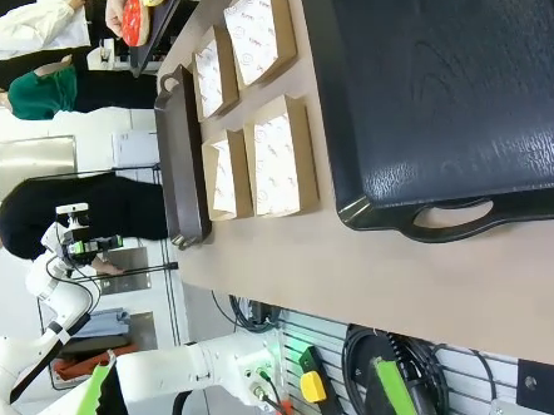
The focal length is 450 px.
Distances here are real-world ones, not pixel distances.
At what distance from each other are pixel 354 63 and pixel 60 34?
207.0 centimetres

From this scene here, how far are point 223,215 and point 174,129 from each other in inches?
12.42

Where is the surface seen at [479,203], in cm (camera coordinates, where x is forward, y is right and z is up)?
(33.5, 16.0, 0.5)

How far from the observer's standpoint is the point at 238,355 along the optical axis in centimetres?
100.8

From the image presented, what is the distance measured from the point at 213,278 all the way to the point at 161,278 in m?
3.372

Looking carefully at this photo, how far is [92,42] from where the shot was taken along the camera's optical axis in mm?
2217

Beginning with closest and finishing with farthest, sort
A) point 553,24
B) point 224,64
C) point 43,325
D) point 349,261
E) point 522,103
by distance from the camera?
1. point 553,24
2. point 522,103
3. point 349,261
4. point 224,64
5. point 43,325

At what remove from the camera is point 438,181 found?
375 mm

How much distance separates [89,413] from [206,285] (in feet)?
2.959

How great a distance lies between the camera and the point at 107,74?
2716 millimetres

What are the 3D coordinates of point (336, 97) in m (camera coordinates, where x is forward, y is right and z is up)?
(0.473, 0.064, 0.118)

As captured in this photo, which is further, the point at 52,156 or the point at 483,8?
the point at 52,156

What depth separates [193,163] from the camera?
91.4 cm

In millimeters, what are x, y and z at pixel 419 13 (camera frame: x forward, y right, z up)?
(363, 127, 171)

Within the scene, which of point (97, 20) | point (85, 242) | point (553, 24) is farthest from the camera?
point (97, 20)

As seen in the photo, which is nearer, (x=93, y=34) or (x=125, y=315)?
(x=93, y=34)

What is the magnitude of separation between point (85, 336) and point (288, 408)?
3.286 meters

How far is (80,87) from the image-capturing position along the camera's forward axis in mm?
2602

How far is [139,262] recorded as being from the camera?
13.346 feet

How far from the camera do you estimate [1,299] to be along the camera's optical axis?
3395 millimetres

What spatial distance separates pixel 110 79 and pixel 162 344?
2528 millimetres

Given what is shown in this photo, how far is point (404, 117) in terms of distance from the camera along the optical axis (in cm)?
40.0

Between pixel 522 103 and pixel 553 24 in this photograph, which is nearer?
pixel 553 24
